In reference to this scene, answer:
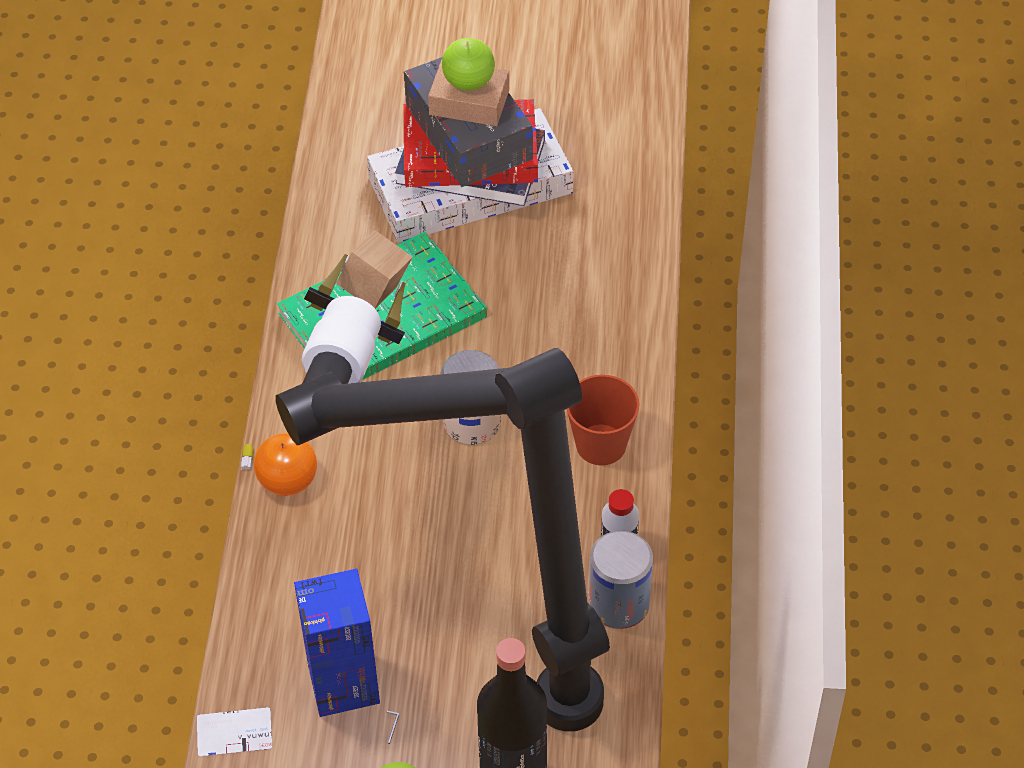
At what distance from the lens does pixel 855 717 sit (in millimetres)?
3556

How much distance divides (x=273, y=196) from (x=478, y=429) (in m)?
1.53

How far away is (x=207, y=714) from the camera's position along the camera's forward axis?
8.580 feet

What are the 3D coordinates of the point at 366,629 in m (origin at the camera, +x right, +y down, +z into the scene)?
(-0.162, 0.273, 2.482)

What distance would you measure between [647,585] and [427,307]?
0.54 metres

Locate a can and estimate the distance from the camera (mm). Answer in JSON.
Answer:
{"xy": [620, 579], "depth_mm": 2593}

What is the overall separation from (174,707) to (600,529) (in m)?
1.10

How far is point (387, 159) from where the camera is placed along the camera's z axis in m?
3.08

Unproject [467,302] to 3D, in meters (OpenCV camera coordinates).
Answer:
(-0.059, -0.108, 2.956)

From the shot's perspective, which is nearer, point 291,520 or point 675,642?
point 291,520

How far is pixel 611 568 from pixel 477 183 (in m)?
0.66

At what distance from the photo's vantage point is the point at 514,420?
7.329 feet

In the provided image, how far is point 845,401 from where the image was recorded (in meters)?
3.93

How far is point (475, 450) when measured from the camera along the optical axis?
2839 mm

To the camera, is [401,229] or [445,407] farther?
[401,229]

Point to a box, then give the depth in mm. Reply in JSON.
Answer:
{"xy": [471, 101], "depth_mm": 2920}

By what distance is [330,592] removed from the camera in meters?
2.49

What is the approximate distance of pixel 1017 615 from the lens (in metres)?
3.67

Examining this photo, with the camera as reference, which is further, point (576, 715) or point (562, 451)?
point (576, 715)
